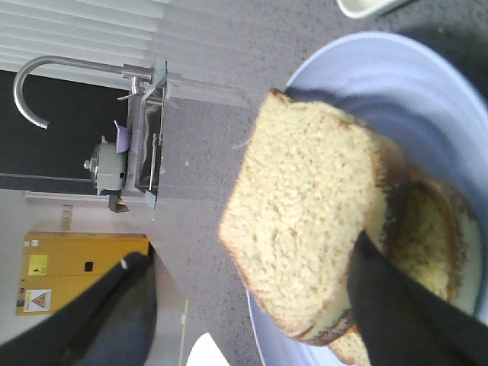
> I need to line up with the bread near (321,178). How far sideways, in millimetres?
35 to the right
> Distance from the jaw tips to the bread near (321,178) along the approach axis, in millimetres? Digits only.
73
